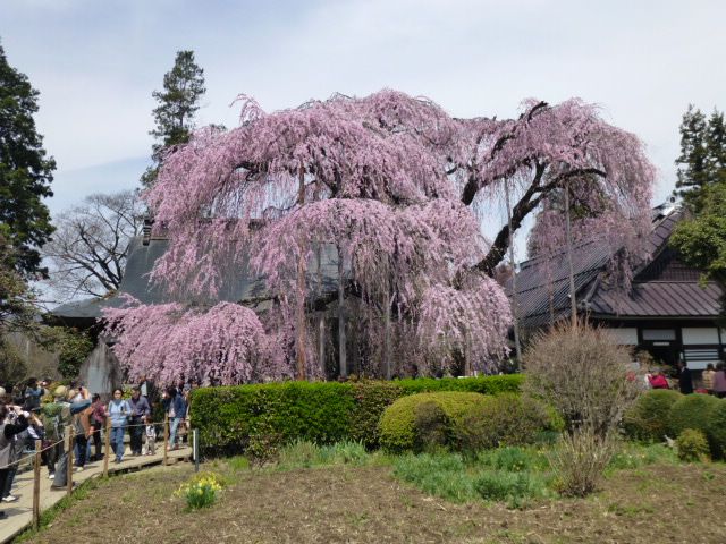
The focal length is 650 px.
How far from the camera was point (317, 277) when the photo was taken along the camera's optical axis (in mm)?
15594

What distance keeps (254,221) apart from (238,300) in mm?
2462

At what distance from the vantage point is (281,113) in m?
15.2

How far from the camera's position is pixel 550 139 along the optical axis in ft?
57.7

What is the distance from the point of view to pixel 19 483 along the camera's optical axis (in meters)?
10.8

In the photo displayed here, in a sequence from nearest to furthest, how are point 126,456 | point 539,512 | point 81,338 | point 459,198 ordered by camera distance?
point 539,512 < point 126,456 < point 459,198 < point 81,338

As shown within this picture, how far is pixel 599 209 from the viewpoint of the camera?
18.8m

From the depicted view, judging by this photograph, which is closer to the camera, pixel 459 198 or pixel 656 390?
pixel 656 390

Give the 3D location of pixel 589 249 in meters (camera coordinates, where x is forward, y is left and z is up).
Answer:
(24.55, -8.60, 0.84)

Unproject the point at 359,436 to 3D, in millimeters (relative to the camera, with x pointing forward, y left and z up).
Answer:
(12102, 74, -3093)

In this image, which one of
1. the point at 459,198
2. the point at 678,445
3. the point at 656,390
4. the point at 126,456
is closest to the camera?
the point at 678,445

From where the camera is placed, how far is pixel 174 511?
788 cm

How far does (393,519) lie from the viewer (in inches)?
265

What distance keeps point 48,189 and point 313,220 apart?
24199mm

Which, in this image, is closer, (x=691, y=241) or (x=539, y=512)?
(x=539, y=512)

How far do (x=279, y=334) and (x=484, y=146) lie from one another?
27.2 ft

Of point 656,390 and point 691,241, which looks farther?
point 691,241

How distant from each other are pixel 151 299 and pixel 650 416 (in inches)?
630

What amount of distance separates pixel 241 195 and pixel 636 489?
438 inches

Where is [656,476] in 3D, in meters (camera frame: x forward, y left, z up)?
(8.20, -3.73, -2.60)

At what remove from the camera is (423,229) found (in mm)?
14523

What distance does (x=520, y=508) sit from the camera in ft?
22.6

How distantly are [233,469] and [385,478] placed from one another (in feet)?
10.9
